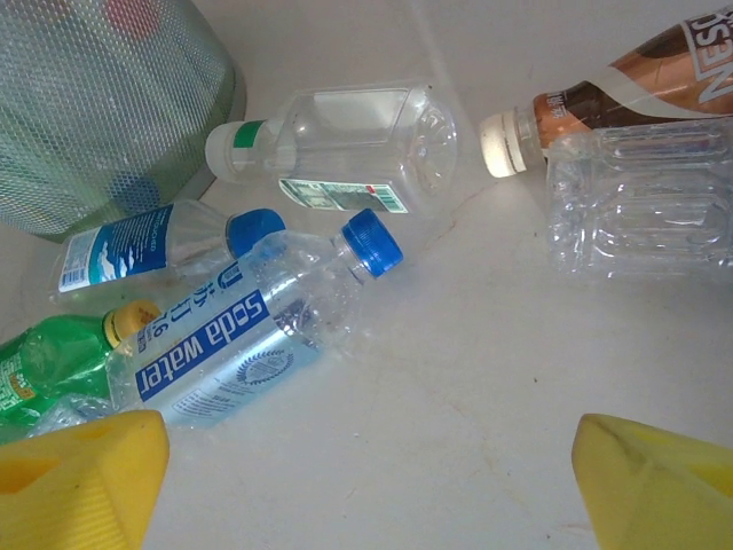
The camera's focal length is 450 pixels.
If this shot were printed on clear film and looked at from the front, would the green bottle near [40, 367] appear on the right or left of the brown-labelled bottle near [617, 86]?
left
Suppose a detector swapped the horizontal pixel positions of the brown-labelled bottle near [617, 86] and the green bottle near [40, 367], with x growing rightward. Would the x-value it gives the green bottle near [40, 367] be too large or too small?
too large
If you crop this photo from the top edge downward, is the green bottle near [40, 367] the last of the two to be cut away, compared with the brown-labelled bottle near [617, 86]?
yes
